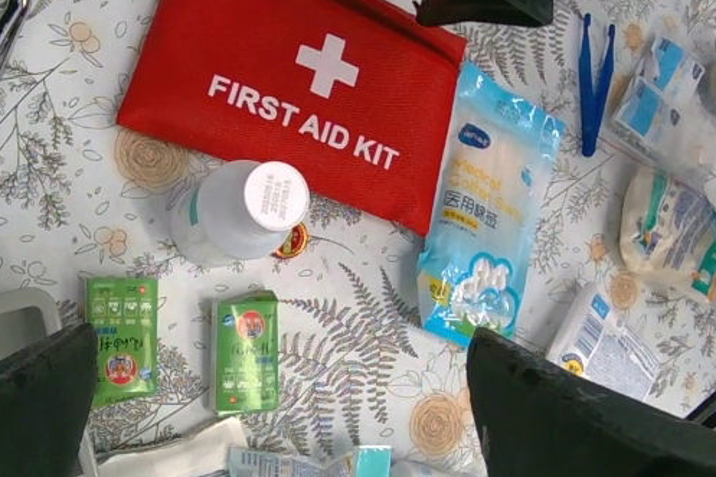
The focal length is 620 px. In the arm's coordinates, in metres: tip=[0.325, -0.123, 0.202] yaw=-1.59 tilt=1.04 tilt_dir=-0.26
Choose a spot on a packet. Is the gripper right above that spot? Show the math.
Packet: pixel (504, 134)
Spot straight below the gripper: (154, 338)
Offset right in the image ≈ 0.235 m
Offset up in the image ≈ 0.138 m
Image right, in the arm's axes = (cos(yaw), sin(yaw)) = (cos(-1.59), sin(-1.59)) = (-0.019, -1.000)
Image up, in the arm's axes = (-sin(yaw), cos(yaw)) = (1.000, -0.019)
Move = offset right · image right + offset up · image up = 0.235 · (-0.019, -1.000) + 0.138 · (1.000, -0.019) = (0.134, -0.238) m
Goal = tip + move = (0.325, -0.123) + (0.134, -0.238) = (0.459, -0.361) m
Distance to move = √(0.134² + (-0.238)²) = 0.273 m
Lined up (within 0.02 m)? 0.273 ≥ 0.02, so no
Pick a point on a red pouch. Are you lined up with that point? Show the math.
Red pouch: pixel (293, 72)
Spot straight below the gripper: (154, 338)
Offset right in the image ≈ 0.070 m
Offset up in the image ≈ 0.144 m
Image right, in the arm's axes = (cos(yaw), sin(yaw)) = (cos(-1.59), sin(-1.59)) = (-0.019, -1.000)
Image up, in the arm's axes = (-sin(yaw), cos(yaw)) = (1.000, -0.019)
Move = offset right · image right + offset up · image up = 0.070 · (-0.019, -1.000) + 0.144 · (1.000, -0.019) = (0.143, -0.073) m
Goal = tip + move = (0.325, -0.123) + (0.143, -0.073) = (0.468, -0.196) m
Distance to move = √(0.143² + (-0.073)²) = 0.161 m
Lined up (within 0.02 m)? 0.161 ≥ 0.02, so no
